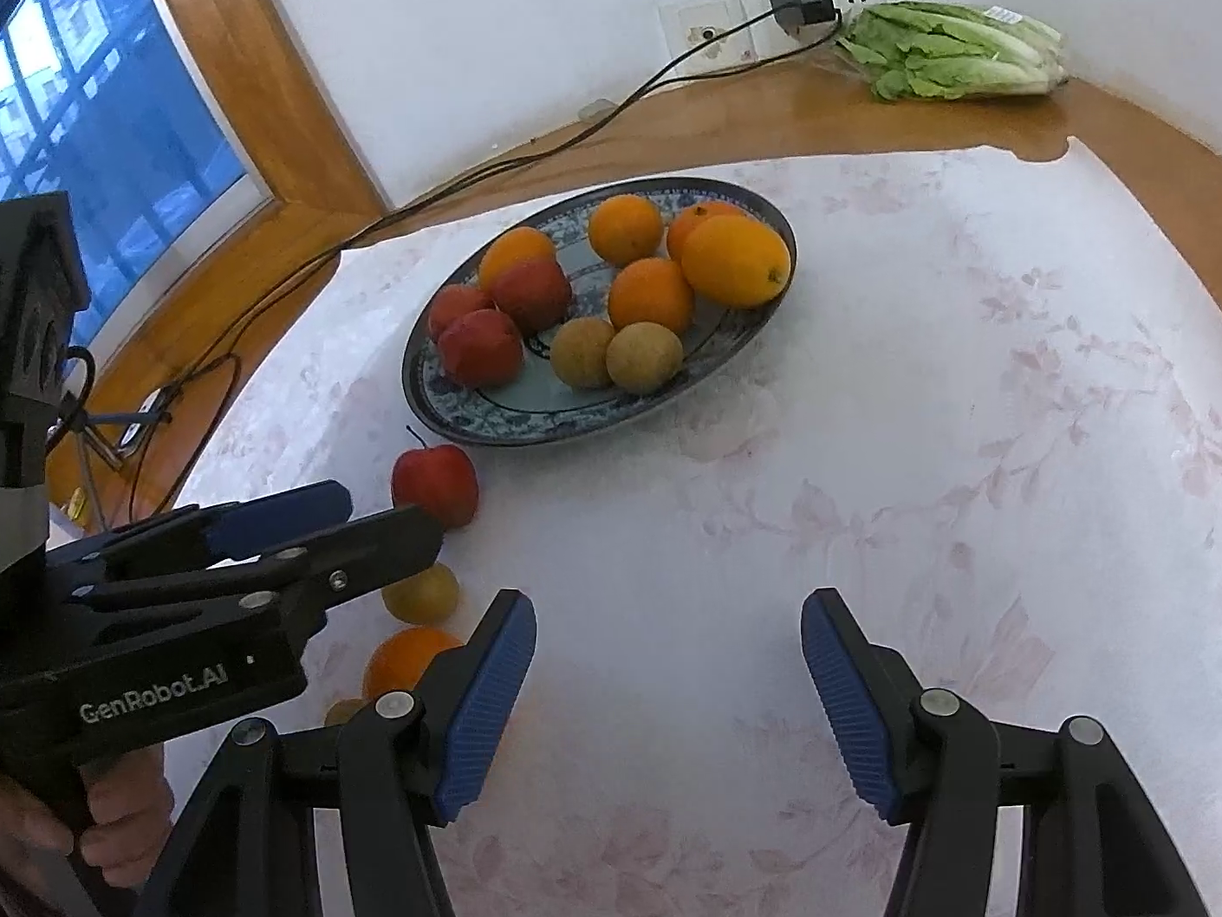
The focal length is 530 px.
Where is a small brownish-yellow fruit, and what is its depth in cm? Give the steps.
Position in the image: (643, 354)
Edges: (615, 382), (671, 331)
Size in the image = √((671 - 615)² + (382 - 331)²) = 76 px
True size ≈ 2.4 cm
Distance = focal length × true size / size in the image = 530 × 2.4 / 76 = 16.7 cm
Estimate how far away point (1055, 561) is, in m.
0.115
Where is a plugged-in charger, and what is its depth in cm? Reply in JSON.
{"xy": [792, 13], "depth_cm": 36.7}
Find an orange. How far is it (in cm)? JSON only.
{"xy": [624, 228], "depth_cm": 21.5}
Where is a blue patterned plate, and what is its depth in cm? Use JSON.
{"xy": [528, 412], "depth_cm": 19.3}
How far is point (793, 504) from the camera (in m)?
0.151
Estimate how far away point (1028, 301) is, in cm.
16.5
